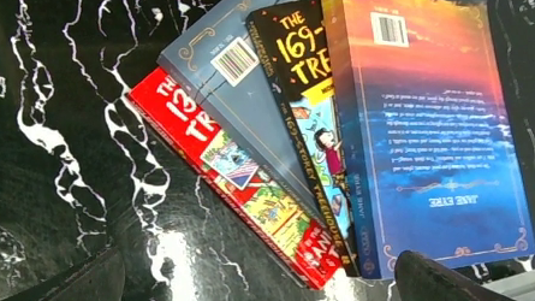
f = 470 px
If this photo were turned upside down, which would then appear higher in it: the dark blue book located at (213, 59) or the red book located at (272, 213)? The red book.
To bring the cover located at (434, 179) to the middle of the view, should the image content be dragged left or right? Left.
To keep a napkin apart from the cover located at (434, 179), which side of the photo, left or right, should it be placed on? Left.
